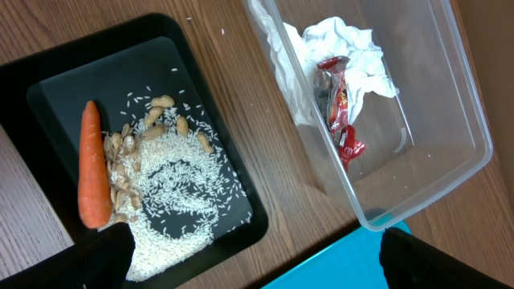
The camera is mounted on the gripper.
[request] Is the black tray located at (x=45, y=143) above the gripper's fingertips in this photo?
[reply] yes
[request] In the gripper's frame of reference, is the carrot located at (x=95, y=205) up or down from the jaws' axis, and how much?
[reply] 10.3 cm down
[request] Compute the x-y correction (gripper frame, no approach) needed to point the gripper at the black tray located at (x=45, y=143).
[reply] 22.8 cm to the left and 4.7 cm down
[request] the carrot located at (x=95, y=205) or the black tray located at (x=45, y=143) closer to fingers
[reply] the carrot
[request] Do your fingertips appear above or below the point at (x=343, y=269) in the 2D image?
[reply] above
